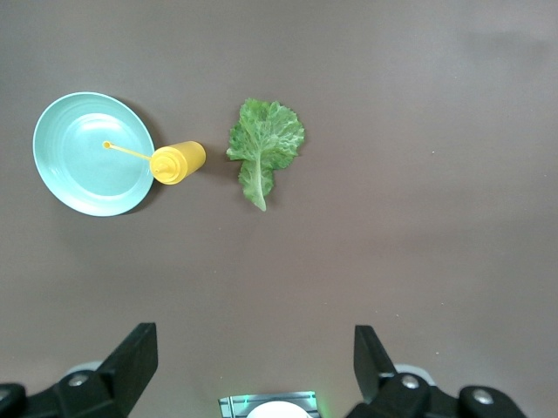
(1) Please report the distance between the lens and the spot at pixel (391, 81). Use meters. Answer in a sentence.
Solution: Measured from the camera, the spot at pixel (391, 81) is 0.526 meters away.
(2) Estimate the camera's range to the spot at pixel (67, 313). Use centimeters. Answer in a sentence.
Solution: The z-distance from the camera to the spot at pixel (67, 313) is 64.4 centimeters.
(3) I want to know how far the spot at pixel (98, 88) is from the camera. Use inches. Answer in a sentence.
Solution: The camera sees the spot at pixel (98, 88) at a depth of 21.1 inches.
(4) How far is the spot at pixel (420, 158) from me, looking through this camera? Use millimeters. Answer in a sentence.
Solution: Measured from the camera, the spot at pixel (420, 158) is 556 millimeters away.
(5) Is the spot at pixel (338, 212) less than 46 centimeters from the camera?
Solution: No.
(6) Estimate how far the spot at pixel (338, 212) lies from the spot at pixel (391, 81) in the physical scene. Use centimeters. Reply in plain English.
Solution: Straight-line distance, the spot at pixel (391, 81) to the spot at pixel (338, 212): 22.5 centimeters.
